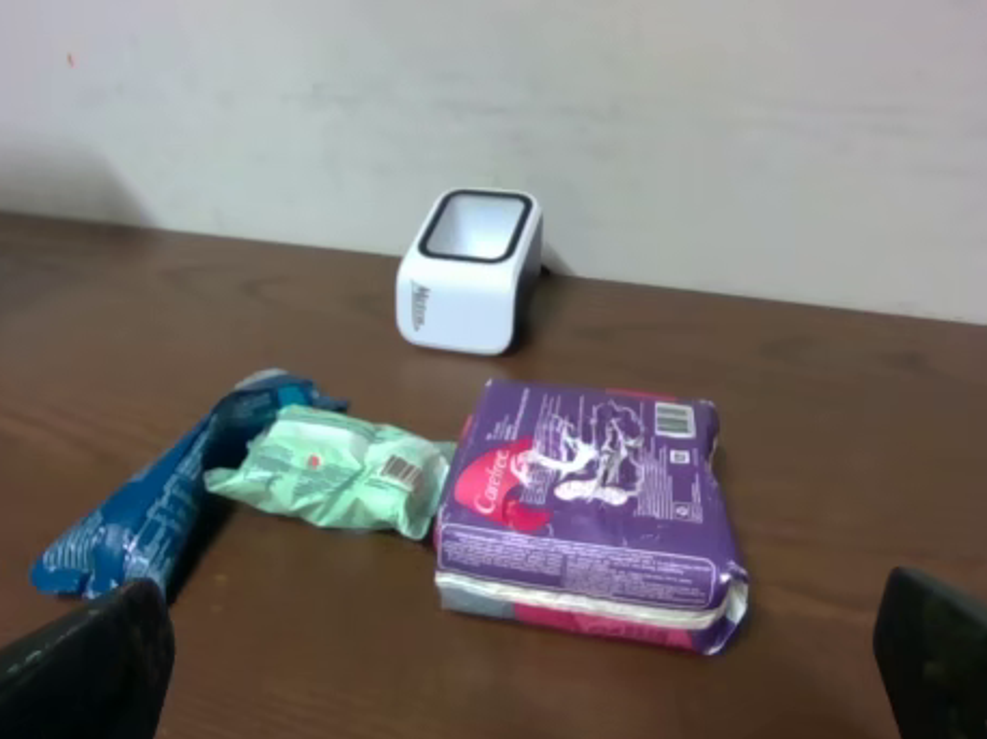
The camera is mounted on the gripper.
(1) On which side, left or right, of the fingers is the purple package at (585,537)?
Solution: Right.
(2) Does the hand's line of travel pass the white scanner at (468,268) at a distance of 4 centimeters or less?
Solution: no
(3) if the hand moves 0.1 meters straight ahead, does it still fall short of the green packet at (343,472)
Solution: yes
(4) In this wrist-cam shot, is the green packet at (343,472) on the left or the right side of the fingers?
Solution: Left, that's it.
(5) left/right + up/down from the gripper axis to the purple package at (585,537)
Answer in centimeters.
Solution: Shift 2.7 centimeters right and 9.5 centimeters down.
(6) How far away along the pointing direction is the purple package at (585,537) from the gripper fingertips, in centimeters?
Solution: 15.0 centimeters forward.
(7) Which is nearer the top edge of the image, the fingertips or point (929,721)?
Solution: The fingertips are nearer the top of the image than point (929,721).
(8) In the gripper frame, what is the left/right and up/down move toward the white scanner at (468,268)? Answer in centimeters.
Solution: You'd move 3.3 centimeters left and 5.5 centimeters down.
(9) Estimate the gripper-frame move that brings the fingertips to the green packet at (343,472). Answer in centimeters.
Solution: Go 8.3 centimeters left, 10.8 centimeters down and 21.8 centimeters forward.
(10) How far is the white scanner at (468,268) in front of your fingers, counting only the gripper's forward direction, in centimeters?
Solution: Estimated 39.5 centimeters.
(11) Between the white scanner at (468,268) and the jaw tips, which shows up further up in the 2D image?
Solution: The white scanner at (468,268) is further up in the 2D image.
